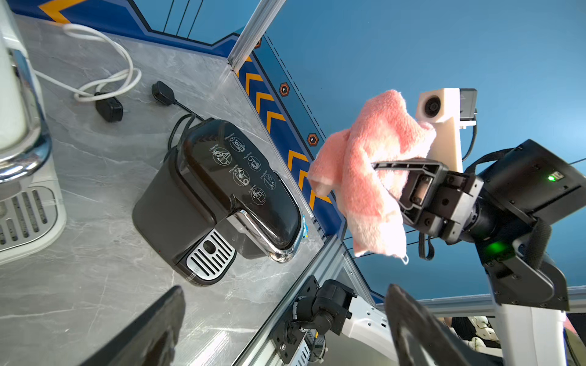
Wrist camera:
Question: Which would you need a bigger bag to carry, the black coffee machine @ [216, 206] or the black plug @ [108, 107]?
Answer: the black coffee machine

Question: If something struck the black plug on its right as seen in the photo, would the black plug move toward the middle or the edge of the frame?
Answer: the edge

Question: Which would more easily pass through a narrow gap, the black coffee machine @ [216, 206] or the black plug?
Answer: the black plug

